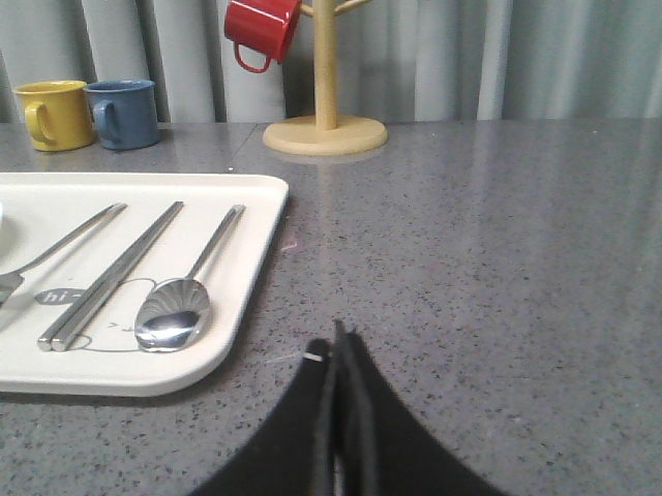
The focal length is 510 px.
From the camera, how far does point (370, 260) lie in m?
0.33

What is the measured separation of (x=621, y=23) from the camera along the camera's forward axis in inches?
25.00

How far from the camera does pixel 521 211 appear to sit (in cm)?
40.4

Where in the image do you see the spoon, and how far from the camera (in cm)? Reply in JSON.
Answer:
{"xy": [177, 305], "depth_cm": 27.1}

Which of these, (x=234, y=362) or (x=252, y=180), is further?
(x=252, y=180)

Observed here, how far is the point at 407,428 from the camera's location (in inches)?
3.00

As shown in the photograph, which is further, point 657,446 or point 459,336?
point 459,336

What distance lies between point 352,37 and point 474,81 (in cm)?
17.0

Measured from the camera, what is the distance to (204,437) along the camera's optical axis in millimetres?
205

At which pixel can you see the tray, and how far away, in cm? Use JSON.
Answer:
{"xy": [239, 306], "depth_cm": 26.4}

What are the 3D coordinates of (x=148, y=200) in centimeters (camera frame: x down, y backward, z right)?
(-3.0, -43.6, -15.3)

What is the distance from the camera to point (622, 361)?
0.24 meters

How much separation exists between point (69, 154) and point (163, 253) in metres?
0.30

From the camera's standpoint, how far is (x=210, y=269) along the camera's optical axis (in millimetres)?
327

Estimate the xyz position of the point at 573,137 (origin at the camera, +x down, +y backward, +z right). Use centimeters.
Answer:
(-11.5, -60.1, 28.8)

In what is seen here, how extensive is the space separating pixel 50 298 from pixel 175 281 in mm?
79

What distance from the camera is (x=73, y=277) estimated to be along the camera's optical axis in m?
0.32

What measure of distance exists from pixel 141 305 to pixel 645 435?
0.25m

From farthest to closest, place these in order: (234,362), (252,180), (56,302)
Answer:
(252,180) → (56,302) → (234,362)
